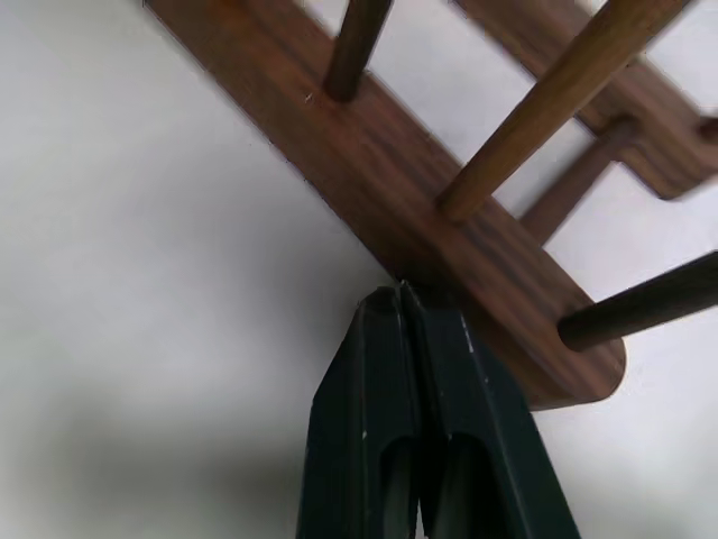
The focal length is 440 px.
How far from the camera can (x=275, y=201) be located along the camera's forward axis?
11.2 cm

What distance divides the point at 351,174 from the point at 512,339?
50 millimetres

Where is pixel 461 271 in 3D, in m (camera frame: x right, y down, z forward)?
(0.023, 0.000, 0.094)

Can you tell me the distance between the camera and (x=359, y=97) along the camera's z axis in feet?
0.339

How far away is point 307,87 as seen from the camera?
10.3 cm

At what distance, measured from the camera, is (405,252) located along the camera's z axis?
101 mm

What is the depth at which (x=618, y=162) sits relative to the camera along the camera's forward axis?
0.520ft

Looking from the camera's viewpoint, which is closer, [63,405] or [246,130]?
[63,405]

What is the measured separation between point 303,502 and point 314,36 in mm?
101

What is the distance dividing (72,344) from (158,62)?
77mm

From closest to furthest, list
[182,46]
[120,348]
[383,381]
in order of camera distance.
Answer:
[383,381] → [120,348] → [182,46]

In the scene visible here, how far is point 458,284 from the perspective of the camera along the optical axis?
3.74 inches

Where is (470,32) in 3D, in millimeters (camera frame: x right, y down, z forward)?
(42, -84, 156)

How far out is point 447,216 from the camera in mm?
97

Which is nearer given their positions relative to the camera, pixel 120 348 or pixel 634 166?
pixel 120 348

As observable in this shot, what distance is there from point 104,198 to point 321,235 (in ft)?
0.164

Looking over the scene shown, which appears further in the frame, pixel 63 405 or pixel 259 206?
pixel 259 206

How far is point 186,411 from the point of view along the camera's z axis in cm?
8.9

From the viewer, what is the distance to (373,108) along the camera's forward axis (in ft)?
0.339

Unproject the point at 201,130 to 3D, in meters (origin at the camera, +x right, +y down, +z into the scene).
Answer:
(-0.039, -0.036, 0.113)

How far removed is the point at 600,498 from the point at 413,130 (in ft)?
0.323

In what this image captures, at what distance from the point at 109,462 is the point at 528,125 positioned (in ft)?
0.313

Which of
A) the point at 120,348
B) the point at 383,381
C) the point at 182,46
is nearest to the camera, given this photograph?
the point at 383,381
